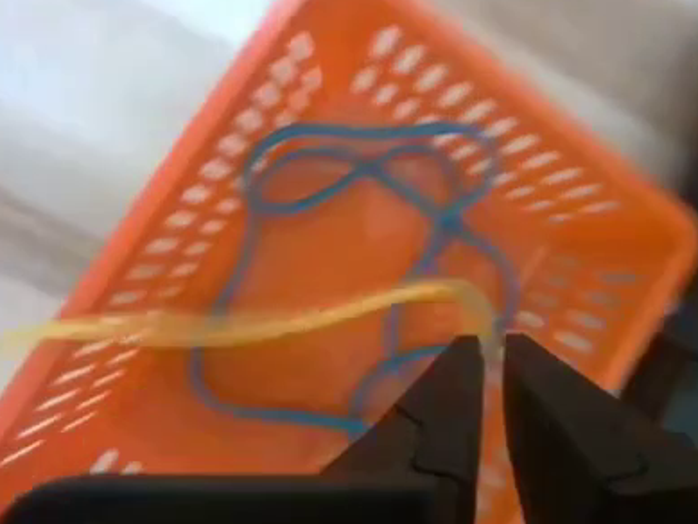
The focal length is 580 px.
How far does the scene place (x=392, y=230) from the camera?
18.5 cm

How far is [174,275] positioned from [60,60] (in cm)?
7.0

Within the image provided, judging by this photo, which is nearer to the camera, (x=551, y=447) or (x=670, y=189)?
(x=551, y=447)

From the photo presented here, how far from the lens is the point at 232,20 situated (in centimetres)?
17.8

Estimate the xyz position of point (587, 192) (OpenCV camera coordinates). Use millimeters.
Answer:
(63, -18, 148)

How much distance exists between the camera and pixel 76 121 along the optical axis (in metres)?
0.178

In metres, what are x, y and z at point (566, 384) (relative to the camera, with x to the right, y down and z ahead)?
(0.031, 0.018, 0.080)

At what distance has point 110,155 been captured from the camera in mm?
180

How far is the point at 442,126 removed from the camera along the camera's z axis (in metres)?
0.169

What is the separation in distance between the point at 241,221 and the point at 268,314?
2.9 centimetres

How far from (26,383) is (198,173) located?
0.054 m

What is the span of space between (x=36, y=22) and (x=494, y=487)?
0.177 meters

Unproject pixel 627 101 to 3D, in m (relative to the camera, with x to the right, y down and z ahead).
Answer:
(0.094, -0.055, 0.186)

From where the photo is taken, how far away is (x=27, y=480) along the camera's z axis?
0.473 feet

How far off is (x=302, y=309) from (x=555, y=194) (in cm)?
8.4

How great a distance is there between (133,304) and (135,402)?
4.6cm

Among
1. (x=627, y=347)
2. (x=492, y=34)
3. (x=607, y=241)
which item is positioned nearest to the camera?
(x=627, y=347)

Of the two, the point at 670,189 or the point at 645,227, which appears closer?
the point at 645,227

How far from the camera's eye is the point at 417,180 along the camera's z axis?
184 mm

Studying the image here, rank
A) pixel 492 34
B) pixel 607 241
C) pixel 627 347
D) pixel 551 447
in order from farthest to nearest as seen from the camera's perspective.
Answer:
pixel 492 34
pixel 607 241
pixel 627 347
pixel 551 447

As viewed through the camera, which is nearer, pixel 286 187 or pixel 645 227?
pixel 645 227

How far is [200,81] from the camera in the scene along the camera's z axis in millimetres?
179

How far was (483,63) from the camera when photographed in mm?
127
